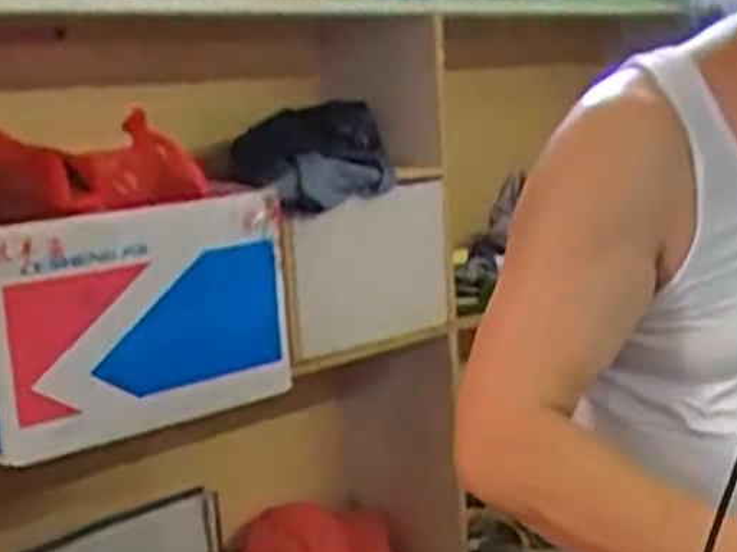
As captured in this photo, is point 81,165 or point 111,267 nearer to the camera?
point 111,267

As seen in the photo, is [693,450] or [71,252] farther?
[71,252]

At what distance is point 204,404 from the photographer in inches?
50.71

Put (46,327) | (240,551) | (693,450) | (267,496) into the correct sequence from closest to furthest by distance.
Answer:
1. (693,450)
2. (46,327)
3. (240,551)
4. (267,496)

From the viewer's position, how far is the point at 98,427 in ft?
3.929

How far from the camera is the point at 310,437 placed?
1834mm

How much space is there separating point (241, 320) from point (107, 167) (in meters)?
0.295

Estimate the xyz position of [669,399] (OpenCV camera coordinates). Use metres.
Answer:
(0.249, 0.102, 0.857)

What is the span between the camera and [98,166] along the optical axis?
4.631 feet

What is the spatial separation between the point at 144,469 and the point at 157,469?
0.024 meters

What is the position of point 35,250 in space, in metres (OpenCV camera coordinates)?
(-0.360, -0.028, 1.127)

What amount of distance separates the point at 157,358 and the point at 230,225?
0.612ft

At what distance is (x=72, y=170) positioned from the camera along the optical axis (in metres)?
1.358

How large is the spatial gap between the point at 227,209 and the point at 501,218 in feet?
3.020

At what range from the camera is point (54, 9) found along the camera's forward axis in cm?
133.9

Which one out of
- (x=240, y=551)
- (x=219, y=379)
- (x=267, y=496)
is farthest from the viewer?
(x=267, y=496)

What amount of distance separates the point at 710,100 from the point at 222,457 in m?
1.249

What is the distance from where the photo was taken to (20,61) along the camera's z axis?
1.367 m

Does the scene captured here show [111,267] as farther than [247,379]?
No

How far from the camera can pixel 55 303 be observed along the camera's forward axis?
113.1 cm

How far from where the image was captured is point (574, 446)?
2.437 ft

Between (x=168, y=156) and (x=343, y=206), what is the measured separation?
0.898 ft

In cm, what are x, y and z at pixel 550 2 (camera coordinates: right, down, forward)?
(26.5, -40.0, 151.6)
